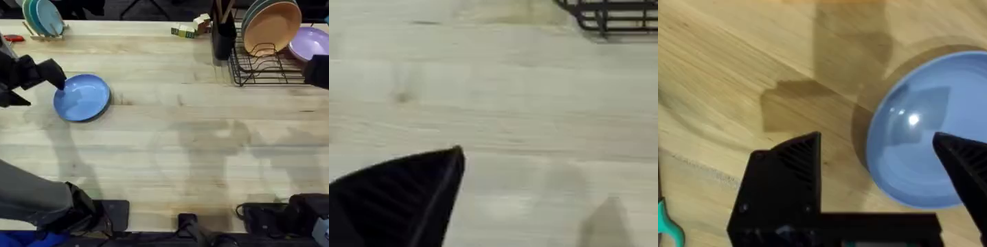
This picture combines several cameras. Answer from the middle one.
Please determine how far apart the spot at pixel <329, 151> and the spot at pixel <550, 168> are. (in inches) 9.1 in
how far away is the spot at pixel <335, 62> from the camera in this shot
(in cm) 57.8 cm
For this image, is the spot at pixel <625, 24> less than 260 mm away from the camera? No
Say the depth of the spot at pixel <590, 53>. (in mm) 503 mm
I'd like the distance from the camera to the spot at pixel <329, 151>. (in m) 0.554 m
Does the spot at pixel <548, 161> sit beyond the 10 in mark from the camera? Yes
